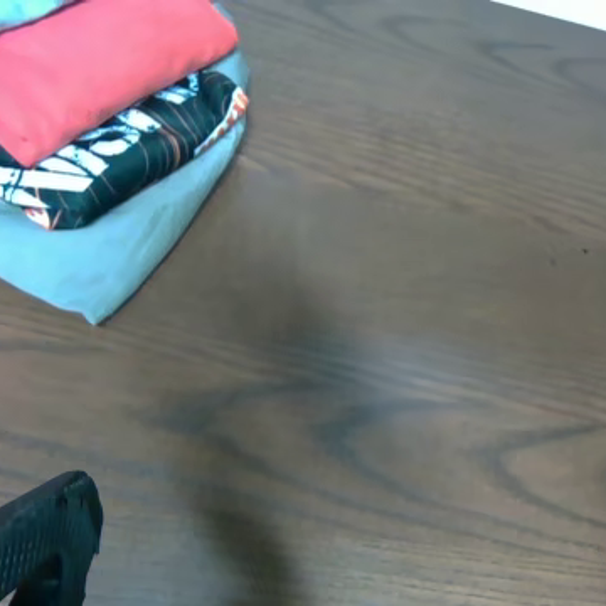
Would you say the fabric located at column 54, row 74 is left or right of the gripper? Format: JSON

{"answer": "left"}

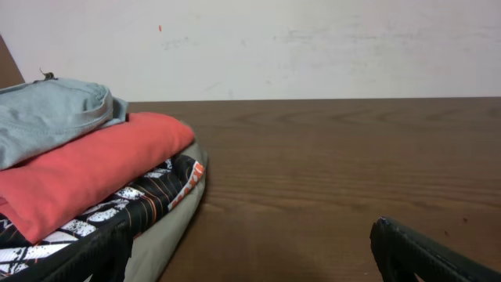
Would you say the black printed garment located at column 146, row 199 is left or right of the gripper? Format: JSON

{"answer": "left"}

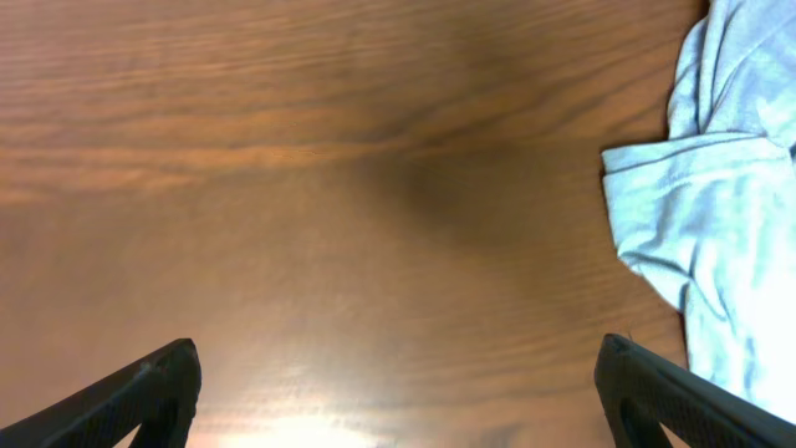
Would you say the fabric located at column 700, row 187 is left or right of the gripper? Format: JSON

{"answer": "right"}

